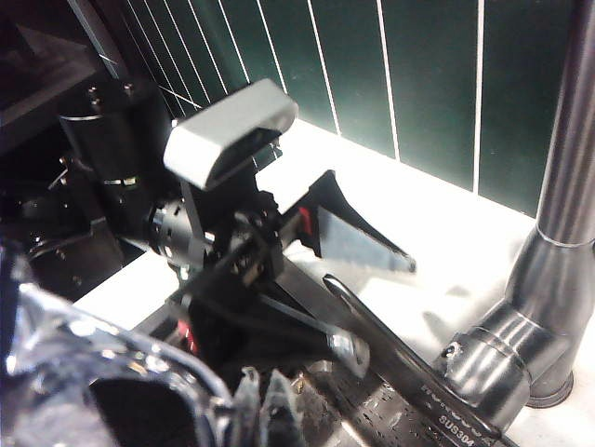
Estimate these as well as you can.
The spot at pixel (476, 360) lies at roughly 8 in from the camera.
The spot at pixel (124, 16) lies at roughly 30 in from the camera.
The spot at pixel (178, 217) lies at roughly 10 in from the camera.
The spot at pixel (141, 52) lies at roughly 32 in from the camera.
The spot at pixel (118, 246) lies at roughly 11 in from the camera.
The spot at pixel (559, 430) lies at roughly 10 in from the camera.
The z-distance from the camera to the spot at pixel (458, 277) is 14 in.
